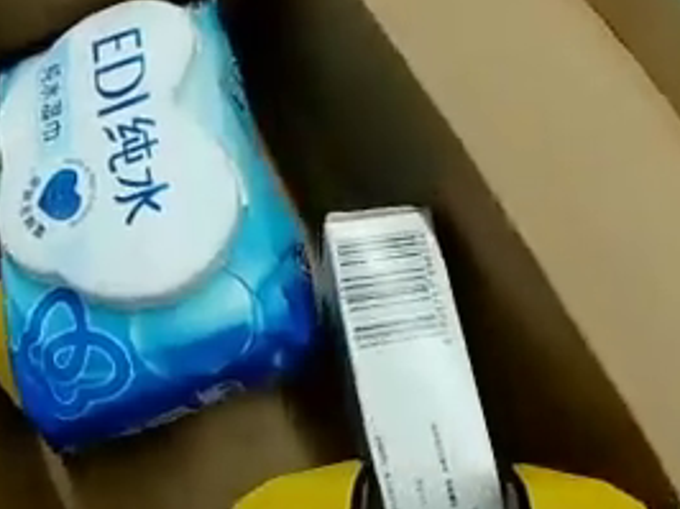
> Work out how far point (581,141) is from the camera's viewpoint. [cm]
About 14.1cm.
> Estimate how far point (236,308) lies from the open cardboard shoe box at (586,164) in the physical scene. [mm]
About 101mm.
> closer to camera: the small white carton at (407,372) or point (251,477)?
The small white carton at (407,372).
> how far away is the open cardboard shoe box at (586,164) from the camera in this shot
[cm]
About 13.5cm.
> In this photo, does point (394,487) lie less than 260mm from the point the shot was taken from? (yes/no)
Yes.
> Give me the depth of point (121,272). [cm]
About 12.9cm.
